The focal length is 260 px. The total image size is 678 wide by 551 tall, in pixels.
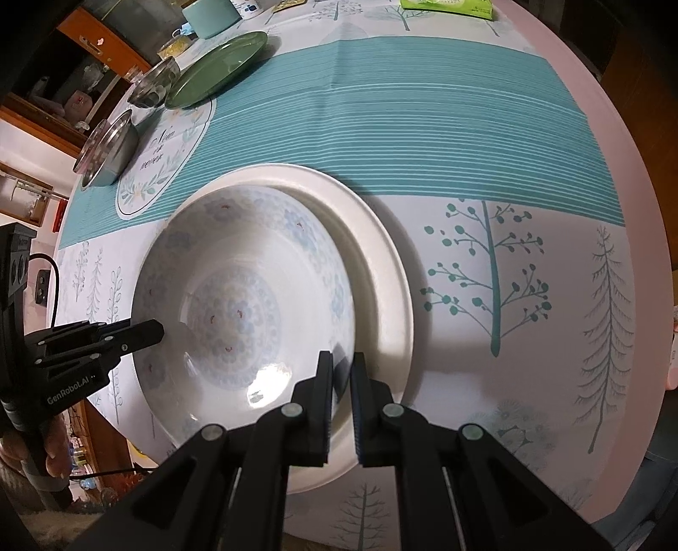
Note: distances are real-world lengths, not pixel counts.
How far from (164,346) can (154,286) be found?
0.047 m

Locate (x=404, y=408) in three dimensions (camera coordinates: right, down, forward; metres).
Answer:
(0.021, 0.039, 0.078)

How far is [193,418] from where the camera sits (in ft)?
0.489

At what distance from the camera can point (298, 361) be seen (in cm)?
14.4

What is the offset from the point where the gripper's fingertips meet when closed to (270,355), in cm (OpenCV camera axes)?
(-4.4, 0.3, 2.2)

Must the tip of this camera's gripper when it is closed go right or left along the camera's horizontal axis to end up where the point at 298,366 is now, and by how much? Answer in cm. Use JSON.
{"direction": "left", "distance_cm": 2.5}

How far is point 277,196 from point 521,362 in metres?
0.171

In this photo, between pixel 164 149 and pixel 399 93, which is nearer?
pixel 399 93

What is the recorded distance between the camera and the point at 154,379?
0.498ft

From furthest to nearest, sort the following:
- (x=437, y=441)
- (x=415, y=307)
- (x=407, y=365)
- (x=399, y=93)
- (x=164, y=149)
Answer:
(x=164, y=149)
(x=399, y=93)
(x=415, y=307)
(x=407, y=365)
(x=437, y=441)

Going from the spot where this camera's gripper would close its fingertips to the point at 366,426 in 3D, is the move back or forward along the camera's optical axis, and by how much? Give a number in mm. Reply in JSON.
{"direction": "back", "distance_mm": 56}

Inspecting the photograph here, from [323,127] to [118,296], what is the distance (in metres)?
0.275

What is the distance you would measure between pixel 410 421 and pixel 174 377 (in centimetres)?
17.4

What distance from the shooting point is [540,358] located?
114 mm

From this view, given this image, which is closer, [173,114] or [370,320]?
[370,320]

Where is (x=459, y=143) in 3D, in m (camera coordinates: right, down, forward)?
(0.083, -0.103, 0.145)

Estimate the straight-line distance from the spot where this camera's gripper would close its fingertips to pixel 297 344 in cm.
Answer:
3.1

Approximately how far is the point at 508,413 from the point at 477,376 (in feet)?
0.107

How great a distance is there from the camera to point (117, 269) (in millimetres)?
222

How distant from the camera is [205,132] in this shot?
0.704ft

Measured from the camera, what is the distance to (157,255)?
0.158 m

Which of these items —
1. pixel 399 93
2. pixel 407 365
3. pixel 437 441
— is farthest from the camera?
pixel 399 93

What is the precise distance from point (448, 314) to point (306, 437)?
99mm

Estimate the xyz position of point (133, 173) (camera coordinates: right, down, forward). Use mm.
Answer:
(-291, -166, 250)

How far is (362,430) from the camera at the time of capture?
7.3cm

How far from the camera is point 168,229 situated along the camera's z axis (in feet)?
0.505

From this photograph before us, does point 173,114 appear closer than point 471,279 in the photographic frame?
No
